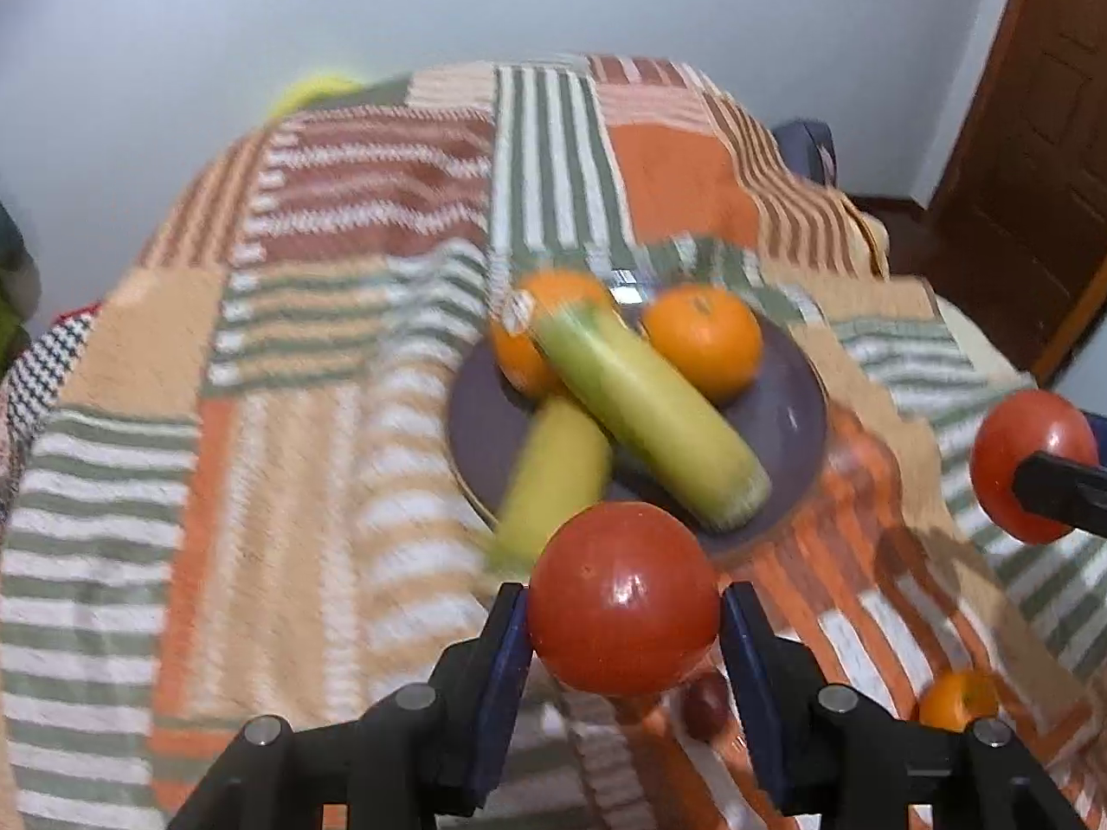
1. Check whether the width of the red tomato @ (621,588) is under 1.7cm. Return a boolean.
false
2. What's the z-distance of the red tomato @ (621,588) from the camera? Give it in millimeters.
105mm
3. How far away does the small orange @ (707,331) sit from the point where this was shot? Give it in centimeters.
24.7cm
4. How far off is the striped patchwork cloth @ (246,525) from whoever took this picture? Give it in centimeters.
21.0cm
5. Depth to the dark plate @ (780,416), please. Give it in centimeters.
26.4cm
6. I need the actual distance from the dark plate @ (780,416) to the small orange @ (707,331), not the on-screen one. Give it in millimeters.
59mm
